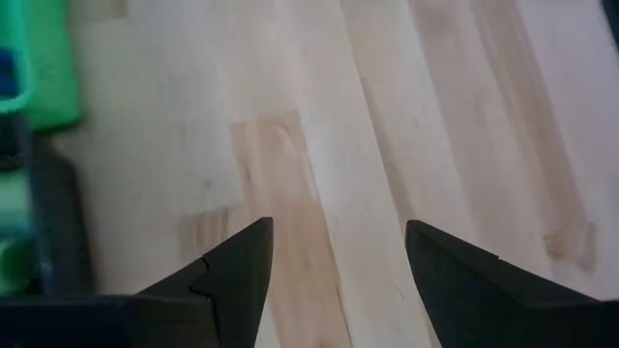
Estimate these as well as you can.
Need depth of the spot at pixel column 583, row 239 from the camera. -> About 201 mm.
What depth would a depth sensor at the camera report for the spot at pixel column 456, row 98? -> About 202 mm.
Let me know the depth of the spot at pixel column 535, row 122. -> About 206 mm.
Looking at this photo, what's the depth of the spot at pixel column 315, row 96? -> About 193 mm.
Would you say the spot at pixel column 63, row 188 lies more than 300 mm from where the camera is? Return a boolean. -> False
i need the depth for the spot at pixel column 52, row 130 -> About 171 mm.
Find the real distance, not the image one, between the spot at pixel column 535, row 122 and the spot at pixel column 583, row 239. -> About 82 mm.
